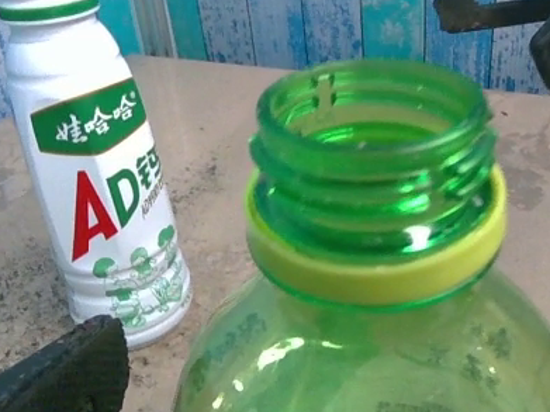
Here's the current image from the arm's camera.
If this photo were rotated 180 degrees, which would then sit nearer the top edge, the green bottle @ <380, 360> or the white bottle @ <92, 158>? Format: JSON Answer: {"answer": "the green bottle"}
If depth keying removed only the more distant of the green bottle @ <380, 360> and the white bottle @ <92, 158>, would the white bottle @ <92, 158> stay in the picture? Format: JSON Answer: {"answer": "no"}
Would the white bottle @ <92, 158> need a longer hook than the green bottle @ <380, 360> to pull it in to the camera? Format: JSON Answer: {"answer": "yes"}
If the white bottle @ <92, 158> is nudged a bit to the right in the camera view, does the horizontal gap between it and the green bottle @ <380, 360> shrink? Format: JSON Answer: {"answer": "yes"}
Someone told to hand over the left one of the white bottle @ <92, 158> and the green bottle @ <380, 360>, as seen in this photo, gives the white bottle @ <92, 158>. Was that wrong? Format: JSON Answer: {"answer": "no"}
